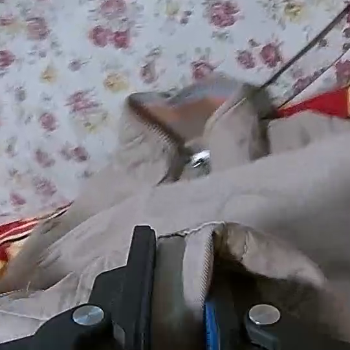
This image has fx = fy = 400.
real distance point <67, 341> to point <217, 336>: 1.2 inches
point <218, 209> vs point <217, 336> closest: Point <217, 336>
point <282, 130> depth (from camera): 12.9 inches
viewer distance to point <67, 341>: 2.8 inches
